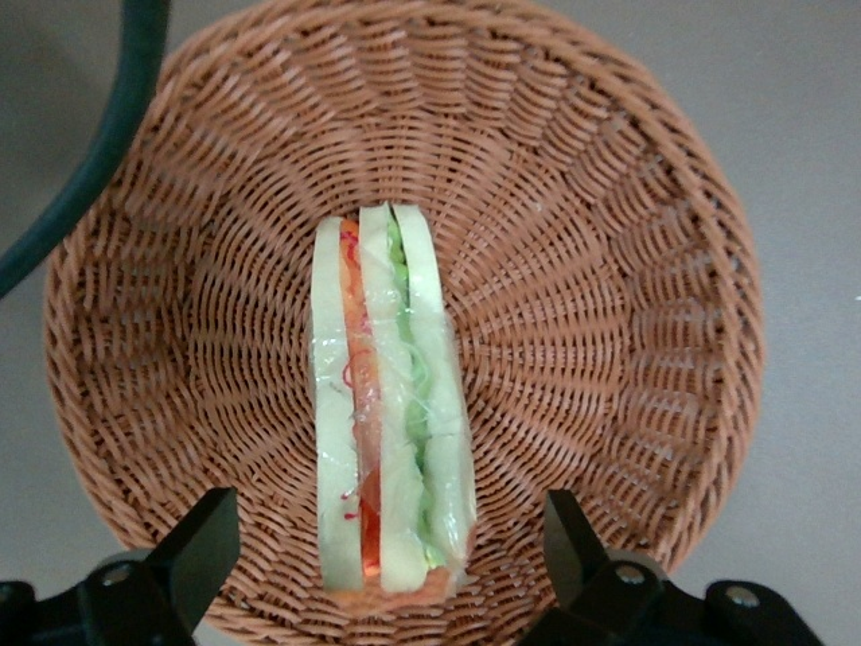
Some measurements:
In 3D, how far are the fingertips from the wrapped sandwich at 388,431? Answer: 2.3 centimetres
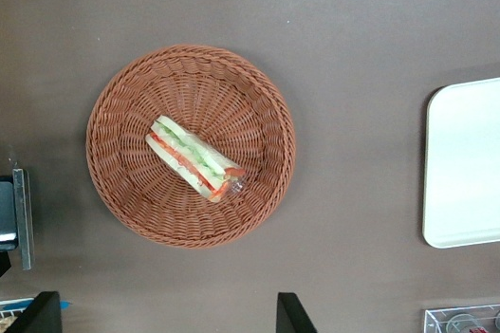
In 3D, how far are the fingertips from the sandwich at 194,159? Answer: 33.0 centimetres
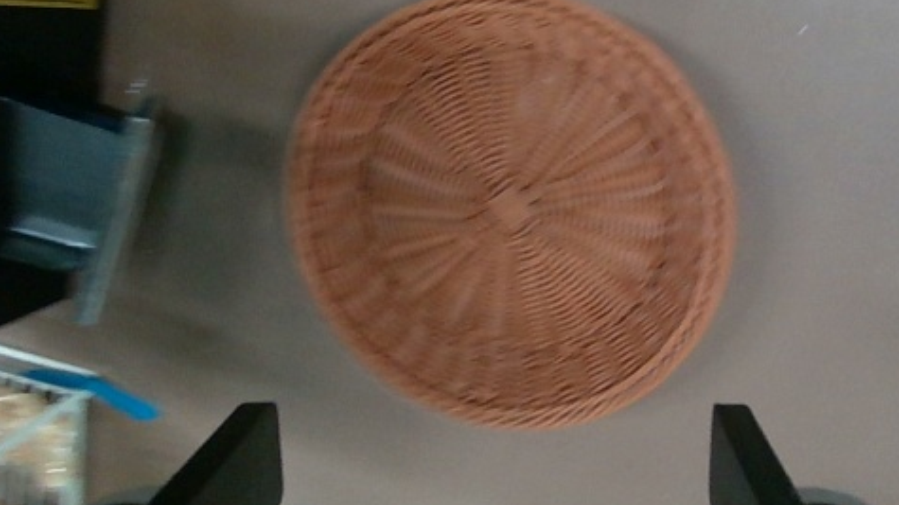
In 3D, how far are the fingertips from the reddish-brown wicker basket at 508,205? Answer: 34.4 centimetres
